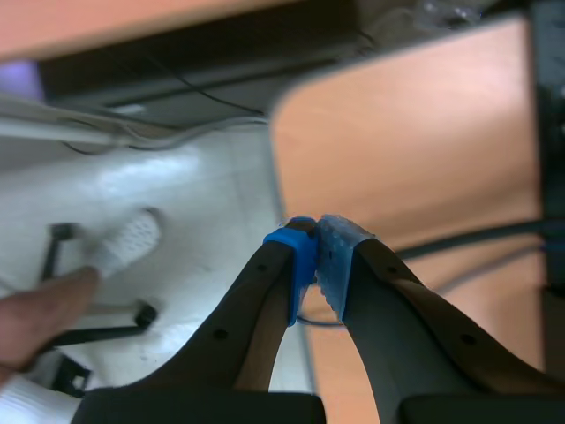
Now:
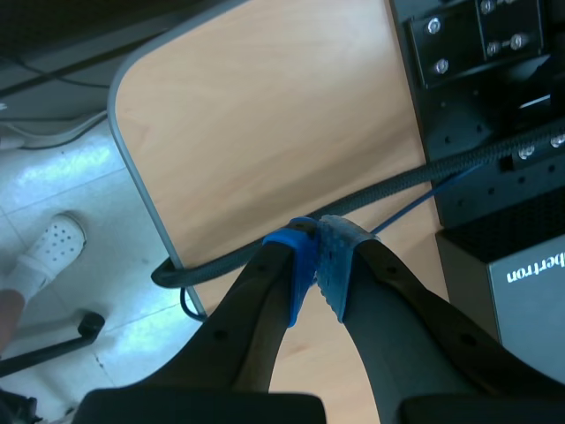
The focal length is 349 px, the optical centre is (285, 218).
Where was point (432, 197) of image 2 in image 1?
[541, 252]
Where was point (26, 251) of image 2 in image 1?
[109, 236]
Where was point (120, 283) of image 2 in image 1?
[180, 283]
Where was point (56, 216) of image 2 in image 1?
[141, 211]
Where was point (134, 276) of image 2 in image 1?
[194, 280]
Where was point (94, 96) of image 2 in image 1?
[208, 112]
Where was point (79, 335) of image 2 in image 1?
[133, 323]
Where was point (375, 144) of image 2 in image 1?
[492, 190]
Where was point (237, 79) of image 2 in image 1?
[378, 113]
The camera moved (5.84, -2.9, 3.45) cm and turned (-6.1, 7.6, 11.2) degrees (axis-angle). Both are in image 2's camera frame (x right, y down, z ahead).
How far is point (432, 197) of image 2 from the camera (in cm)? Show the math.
Match in image 1: (541, 252)
Lens distortion: small
With the camera's turn undone = (541, 252) rotated by (6.1, -7.6, -11.2) degrees = (475, 172)
Disparity in x = 475 - 432 = 43 px
Pixels from centre = 475 - 285 = 190 px
Depth = (focal length · move right - pixels from centre · move ahead) / disparity = (349 · 5.84 - 190 · 3.45) / 43 = (2038.16 - 655.5) / 43 = 1382.66 / 43 = 32.2 cm
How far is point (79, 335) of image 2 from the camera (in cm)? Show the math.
Match in image 1: (133, 323)
Lens distortion: small
With the camera's turn undone = (133, 323) rotated by (6.1, -7.6, -11.2) degrees = (102, 322)
Disparity in x = 102 - 79 = 23 px
Pixels from centre = 102 - 285 = -183 px
Depth = (focal length · move right - pixels from centre · move ahead) / disparity = (349 · 5.84 - (-183) · 3.45) / 23 = (2038.16 - (-631.35)) / 23 = 2669.51 / 23 = 116.1 cm
